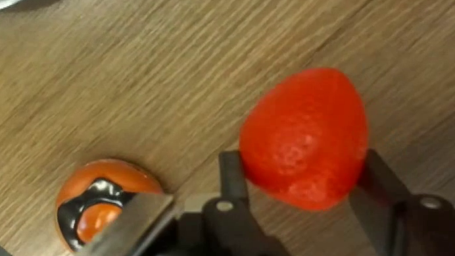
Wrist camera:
Would the orange ball turn out too wide for fingers spreading to 30 millimetres?
Options: Yes | No
Yes
Which way should someone move the orange ball so it appears centred left-to-right in the photo, with the camera unchanged?
Options: left | right
left
